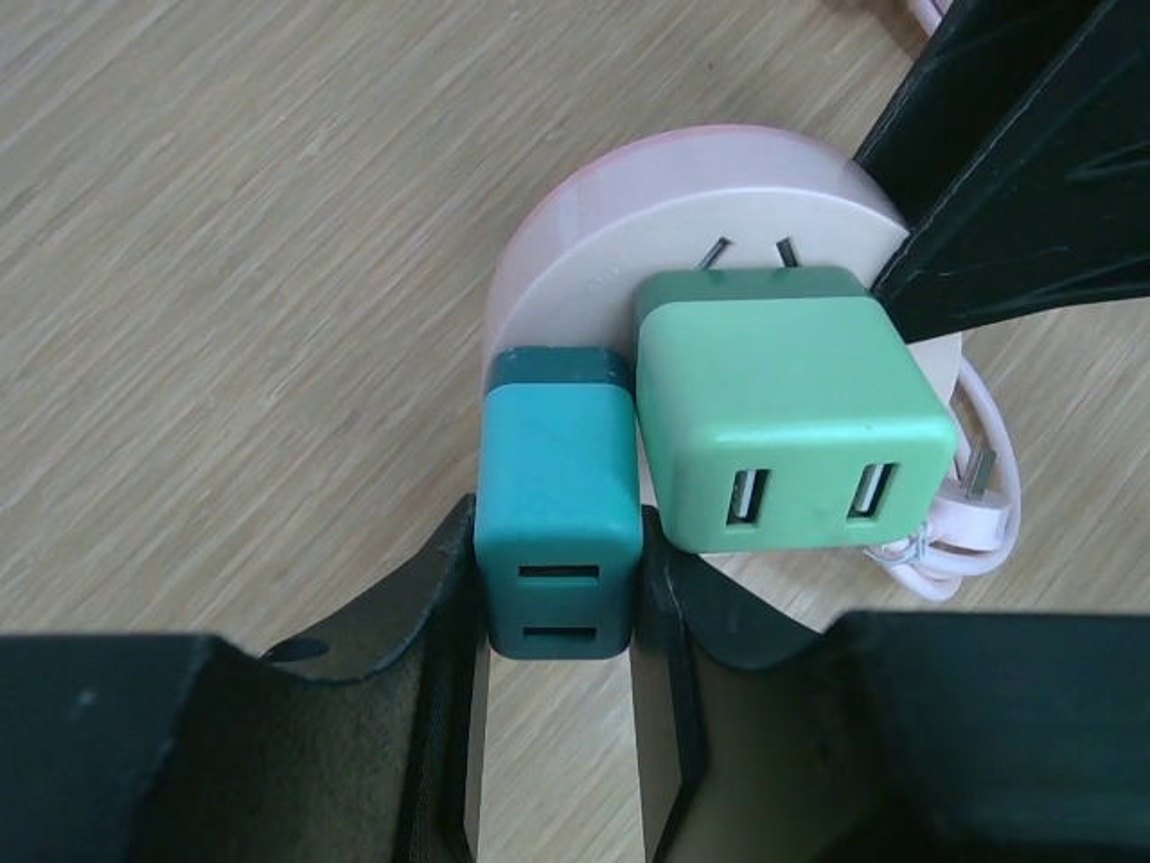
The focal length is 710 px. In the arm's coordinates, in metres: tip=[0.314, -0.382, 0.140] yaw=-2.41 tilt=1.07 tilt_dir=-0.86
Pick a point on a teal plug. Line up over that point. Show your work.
Teal plug: at (557, 504)
Where the gripper would land: (560, 521)
Gap right in the image ≈ -0.001 m
Gap up in the image ≈ -0.001 m
Image right, in the arm's axes = (cos(yaw), sin(yaw)) = (cos(-2.41), sin(-2.41)) = (-0.744, -0.668)
Image up, in the arm's axes = (-sin(yaw), cos(yaw)) = (0.668, -0.744)
Move = gap right × image right + gap up × image up = -0.001 × (-0.744, -0.668) + (-0.001) × (0.668, -0.744) = (0.000, 0.001) m
New position = tip + move = (0.314, -0.382) + (0.000, 0.001) = (0.314, -0.381) m
Length of the move = √(0.000² + 0.001²) = 0.001 m
Lined up already (within 0.02 m)? 0.001 < 0.02, so yes
